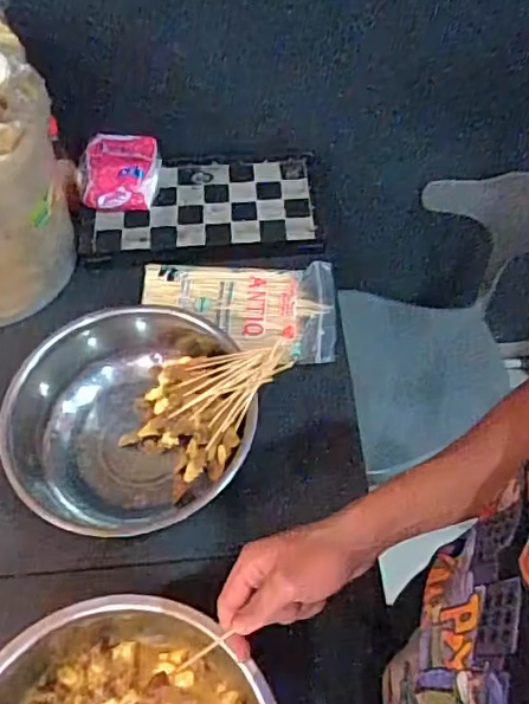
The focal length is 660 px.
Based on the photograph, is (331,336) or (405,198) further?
(405,198)

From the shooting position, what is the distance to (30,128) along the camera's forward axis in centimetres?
73.7

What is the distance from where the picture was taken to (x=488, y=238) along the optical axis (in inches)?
48.07

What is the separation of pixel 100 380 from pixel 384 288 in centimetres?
64.7

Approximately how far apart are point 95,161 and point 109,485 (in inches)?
18.70

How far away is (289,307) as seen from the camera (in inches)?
35.40

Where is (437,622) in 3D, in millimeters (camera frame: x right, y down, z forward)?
(113, 177, 430)

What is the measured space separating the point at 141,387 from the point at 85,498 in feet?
0.529

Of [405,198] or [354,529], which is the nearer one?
[354,529]

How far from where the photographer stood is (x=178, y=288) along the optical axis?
2.989 ft

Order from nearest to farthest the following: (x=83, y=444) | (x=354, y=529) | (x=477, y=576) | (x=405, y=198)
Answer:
1. (x=477, y=576)
2. (x=354, y=529)
3. (x=83, y=444)
4. (x=405, y=198)

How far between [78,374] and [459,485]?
20.30 inches

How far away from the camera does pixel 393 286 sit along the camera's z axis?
4.214 ft

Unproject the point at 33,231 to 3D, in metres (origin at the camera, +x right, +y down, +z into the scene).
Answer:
(-0.284, -0.149, 0.817)

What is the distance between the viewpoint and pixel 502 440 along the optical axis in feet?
1.601

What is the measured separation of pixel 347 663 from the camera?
2.469 ft

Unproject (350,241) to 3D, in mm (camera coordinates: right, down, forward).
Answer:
(156, -199, 1188)

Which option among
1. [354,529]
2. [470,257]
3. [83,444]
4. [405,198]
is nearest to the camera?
[354,529]

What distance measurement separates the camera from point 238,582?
0.498 metres

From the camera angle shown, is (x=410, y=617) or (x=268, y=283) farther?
(x=268, y=283)

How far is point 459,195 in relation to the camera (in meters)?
1.138

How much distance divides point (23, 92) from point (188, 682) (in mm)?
643

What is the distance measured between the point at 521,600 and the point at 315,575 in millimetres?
150
